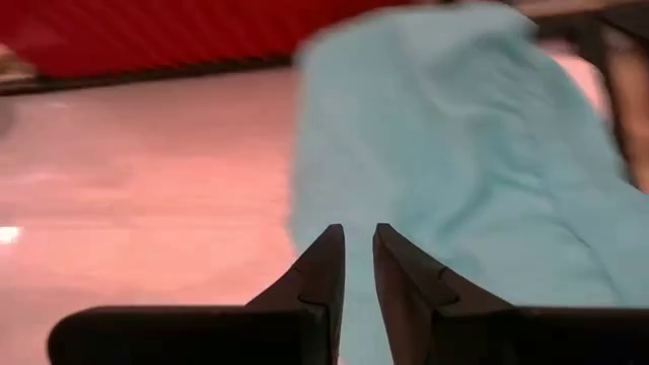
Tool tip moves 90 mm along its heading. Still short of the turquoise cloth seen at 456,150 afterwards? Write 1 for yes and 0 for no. 1
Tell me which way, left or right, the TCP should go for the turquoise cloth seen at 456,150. Right
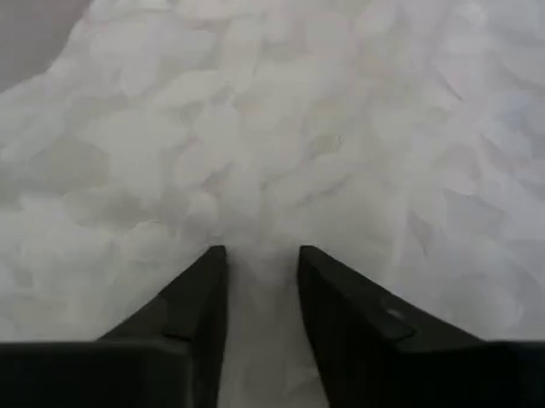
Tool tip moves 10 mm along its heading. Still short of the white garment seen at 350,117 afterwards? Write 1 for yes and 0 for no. 1
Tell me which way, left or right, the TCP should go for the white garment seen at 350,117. Right
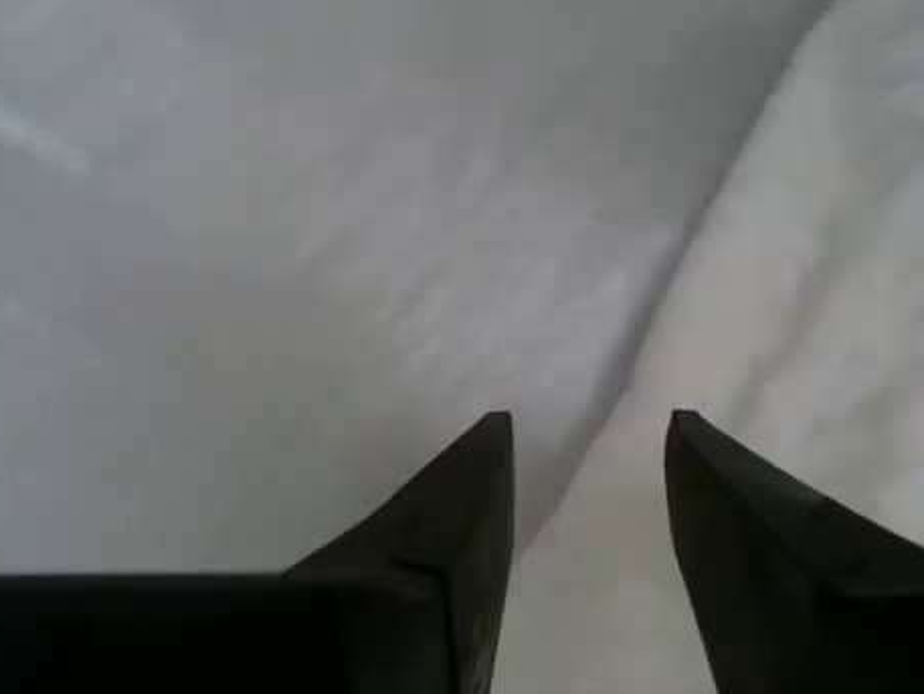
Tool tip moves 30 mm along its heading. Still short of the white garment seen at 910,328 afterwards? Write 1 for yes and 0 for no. 1
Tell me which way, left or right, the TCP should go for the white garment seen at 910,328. Right
